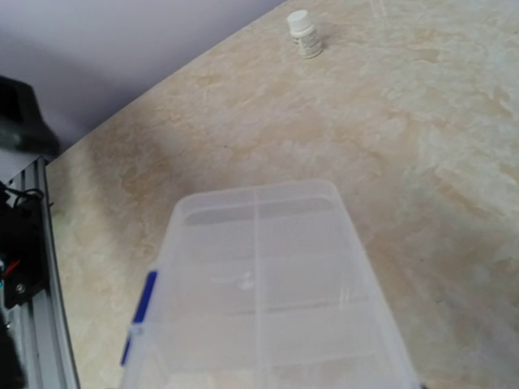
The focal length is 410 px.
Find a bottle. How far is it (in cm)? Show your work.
Position in the image: (303, 32)
Edges: (293, 38), (316, 29)
Span in the image = sqrt((316 - 293)^2 + (38 - 29)^2) = 25 px
Real span: about 3.2 cm
Depth = focal length * real span / span in the image = 410 * 3.2 / 25 = 52.5 cm
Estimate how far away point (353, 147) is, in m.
0.409
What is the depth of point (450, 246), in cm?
30.3
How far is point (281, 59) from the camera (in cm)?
57.0
